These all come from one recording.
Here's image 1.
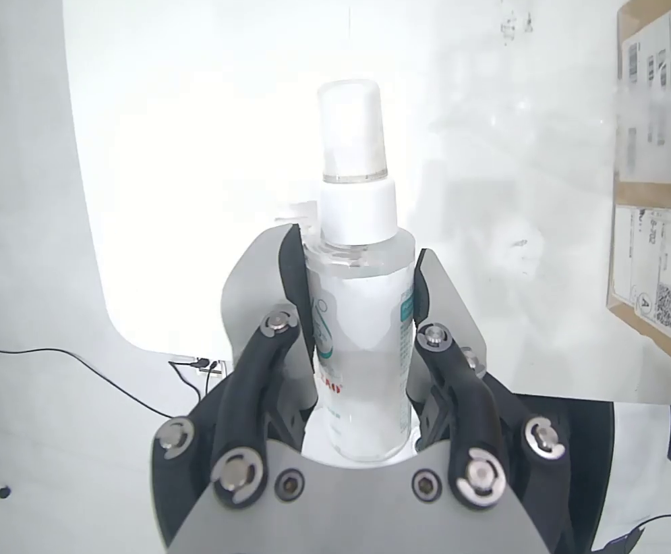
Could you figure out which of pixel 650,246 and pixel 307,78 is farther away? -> pixel 307,78
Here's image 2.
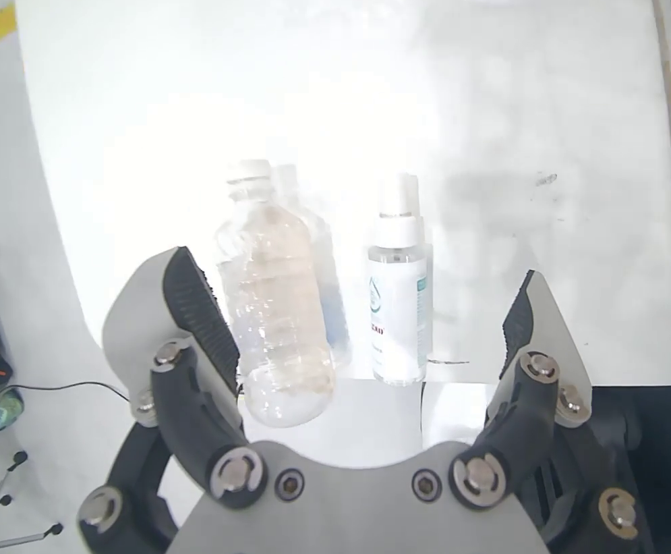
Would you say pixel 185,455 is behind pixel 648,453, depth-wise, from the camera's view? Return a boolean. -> false
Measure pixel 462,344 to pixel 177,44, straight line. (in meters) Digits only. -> 0.312
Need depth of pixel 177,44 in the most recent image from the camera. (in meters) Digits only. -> 0.234
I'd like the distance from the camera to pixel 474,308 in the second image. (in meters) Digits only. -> 0.227
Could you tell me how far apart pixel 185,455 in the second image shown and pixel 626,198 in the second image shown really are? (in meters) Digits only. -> 0.253
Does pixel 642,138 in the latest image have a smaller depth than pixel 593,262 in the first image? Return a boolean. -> true
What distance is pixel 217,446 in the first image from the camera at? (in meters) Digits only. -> 0.069
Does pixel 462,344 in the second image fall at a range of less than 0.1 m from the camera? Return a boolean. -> false
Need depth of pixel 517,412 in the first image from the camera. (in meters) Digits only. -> 0.077
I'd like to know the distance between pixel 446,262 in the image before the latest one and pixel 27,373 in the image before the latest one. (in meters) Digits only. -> 1.854
